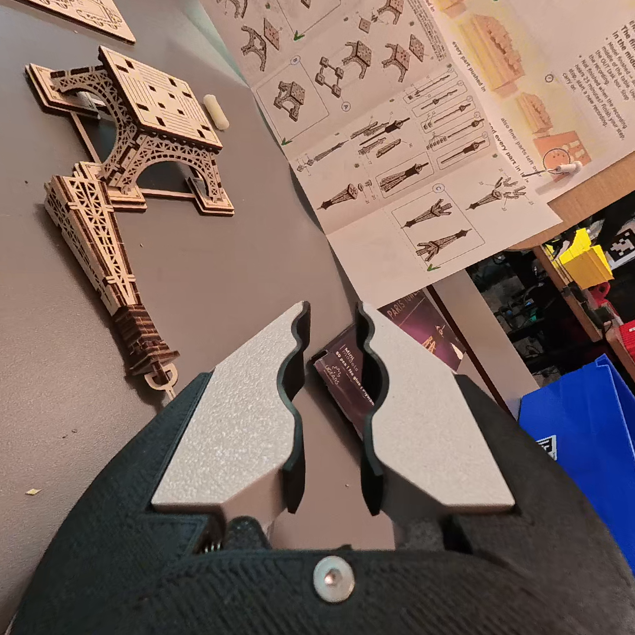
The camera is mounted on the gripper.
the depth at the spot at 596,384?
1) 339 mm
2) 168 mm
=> 1
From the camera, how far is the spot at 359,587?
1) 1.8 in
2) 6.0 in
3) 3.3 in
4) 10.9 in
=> 1
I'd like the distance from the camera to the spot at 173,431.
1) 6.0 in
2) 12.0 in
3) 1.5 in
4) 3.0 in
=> 4
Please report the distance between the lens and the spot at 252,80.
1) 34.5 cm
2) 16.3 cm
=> 1
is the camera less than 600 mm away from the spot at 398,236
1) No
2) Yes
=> 2
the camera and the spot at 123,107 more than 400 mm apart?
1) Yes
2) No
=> 2
